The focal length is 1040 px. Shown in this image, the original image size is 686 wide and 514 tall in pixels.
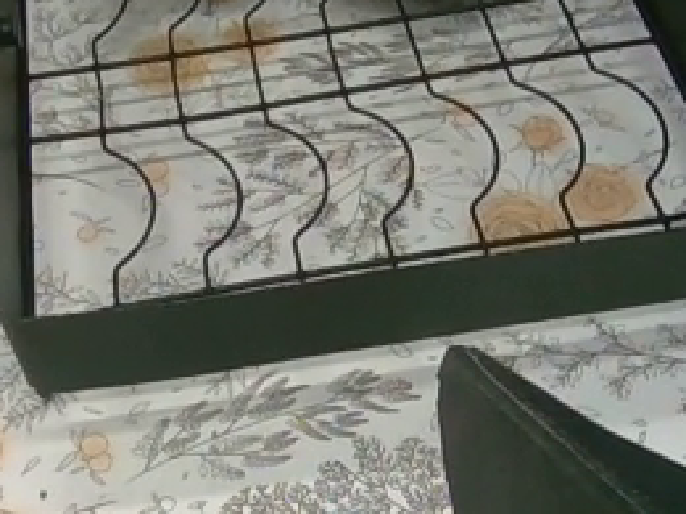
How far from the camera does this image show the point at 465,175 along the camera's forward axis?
44.8 cm

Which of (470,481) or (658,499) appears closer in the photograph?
(658,499)

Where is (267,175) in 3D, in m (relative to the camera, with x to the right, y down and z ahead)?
(-0.033, -0.035, 0.447)

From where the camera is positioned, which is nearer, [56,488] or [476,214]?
[56,488]

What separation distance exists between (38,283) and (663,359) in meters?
0.247

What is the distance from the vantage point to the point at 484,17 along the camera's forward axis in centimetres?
49.1

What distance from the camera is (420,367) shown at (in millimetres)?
404

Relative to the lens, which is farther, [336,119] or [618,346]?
[336,119]

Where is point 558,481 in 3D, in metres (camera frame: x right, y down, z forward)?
(0.020, 0.021, 0.103)

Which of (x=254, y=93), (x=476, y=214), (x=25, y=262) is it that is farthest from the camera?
(x=254, y=93)

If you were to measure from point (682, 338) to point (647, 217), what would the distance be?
0.051 meters

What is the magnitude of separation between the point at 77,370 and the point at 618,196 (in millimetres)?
231

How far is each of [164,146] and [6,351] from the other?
116mm

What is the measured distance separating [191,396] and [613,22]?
258 mm

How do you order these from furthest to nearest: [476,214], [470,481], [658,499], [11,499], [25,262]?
[476,214], [25,262], [11,499], [470,481], [658,499]

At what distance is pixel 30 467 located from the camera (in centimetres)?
37.4

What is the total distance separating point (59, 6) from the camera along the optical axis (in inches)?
19.61

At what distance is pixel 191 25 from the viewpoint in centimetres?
48.9

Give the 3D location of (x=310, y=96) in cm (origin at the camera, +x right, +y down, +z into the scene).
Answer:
(-1.5, -7.0, 45.5)

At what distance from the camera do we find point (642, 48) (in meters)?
0.479

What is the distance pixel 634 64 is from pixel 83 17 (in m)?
0.256

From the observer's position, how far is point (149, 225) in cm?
43.3

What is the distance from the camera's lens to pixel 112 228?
433 millimetres
